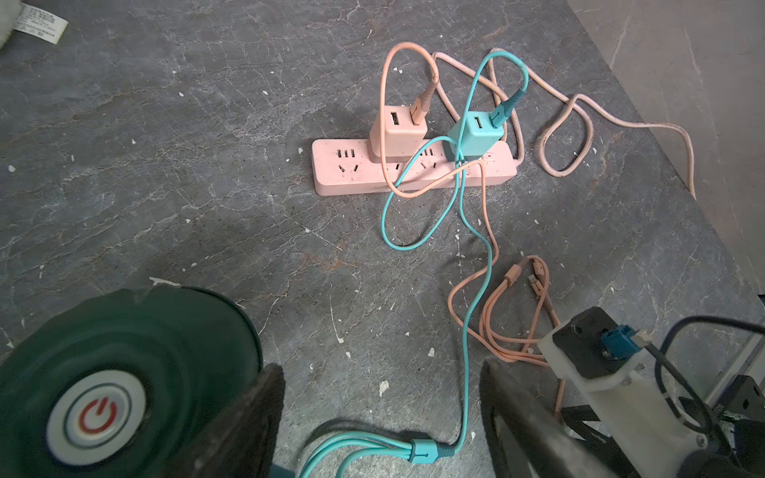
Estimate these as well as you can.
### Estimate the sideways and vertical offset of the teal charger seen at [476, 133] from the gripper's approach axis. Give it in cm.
The gripper should go 8.7 centimeters right and 5.0 centimeters up.

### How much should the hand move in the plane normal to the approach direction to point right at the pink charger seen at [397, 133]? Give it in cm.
The sideways and vertical offset from the gripper's axis to the pink charger seen at [397, 133] is 1.3 centimeters right and 5.4 centimeters up.

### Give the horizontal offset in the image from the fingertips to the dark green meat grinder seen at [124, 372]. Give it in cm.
Best guess: 9.2 centimeters left.

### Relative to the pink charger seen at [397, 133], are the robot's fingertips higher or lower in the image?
In the image, the robot's fingertips appear lower than the pink charger seen at [397, 133].

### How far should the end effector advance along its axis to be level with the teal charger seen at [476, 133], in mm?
Around 193 millimeters forward.

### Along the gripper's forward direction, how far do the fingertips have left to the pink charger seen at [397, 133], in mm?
Estimated 165 millimeters.

